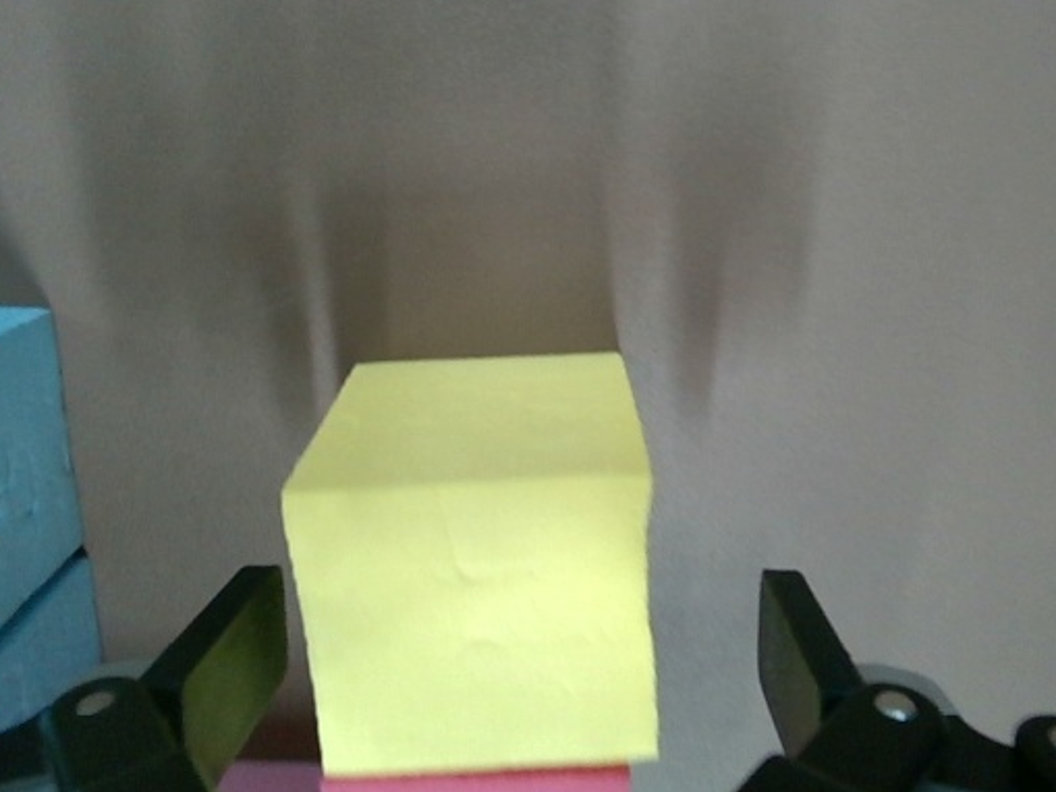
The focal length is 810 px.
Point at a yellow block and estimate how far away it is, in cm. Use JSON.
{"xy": [467, 498], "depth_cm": 12.9}
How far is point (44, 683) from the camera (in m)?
0.182
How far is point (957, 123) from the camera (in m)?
0.177
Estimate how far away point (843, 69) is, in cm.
17.3
